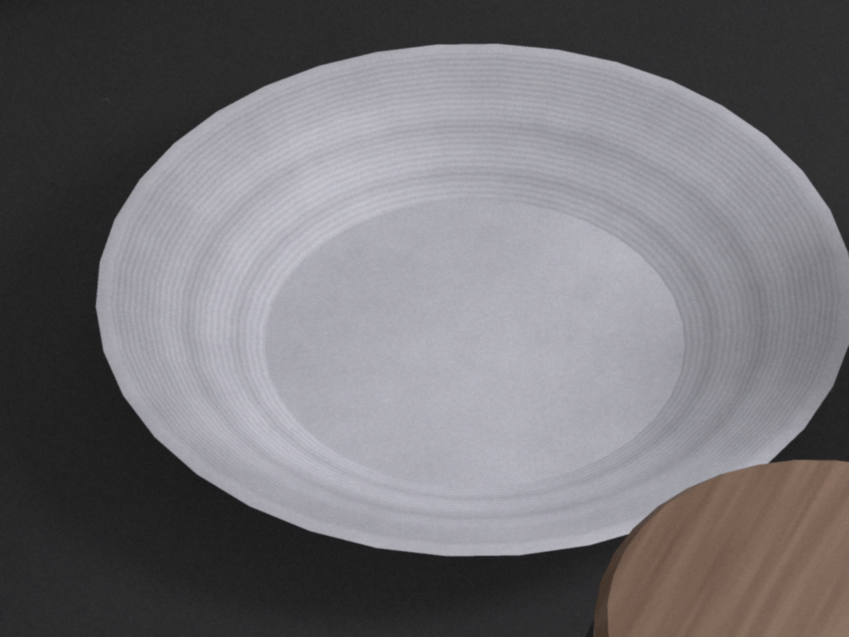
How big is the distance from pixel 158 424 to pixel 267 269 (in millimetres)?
70

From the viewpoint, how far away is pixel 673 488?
0.704m

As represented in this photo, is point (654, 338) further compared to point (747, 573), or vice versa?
point (654, 338)

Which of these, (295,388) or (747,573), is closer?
(747,573)

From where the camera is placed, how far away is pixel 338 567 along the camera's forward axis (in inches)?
28.03

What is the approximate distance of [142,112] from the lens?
822 mm

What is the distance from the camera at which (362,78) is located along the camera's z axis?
31.48 inches

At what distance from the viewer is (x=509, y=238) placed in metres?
0.782

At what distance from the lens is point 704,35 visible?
0.842m

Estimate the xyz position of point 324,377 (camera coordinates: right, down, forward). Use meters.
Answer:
(-0.022, 0.013, 0.748)

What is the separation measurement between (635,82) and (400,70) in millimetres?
56

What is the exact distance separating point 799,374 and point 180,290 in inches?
5.47

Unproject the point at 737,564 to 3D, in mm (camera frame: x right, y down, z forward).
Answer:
(50, 39, 543)

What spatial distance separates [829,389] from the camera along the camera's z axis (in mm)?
719

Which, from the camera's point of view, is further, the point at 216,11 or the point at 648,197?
the point at 216,11

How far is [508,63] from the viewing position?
0.803 m

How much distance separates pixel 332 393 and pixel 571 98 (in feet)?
0.337
